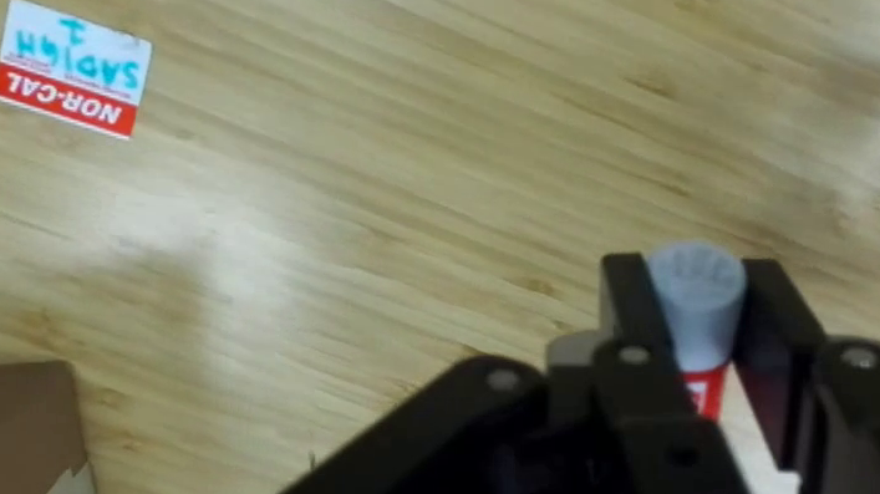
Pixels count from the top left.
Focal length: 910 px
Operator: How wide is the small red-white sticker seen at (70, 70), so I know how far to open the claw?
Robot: 2.0 inches.
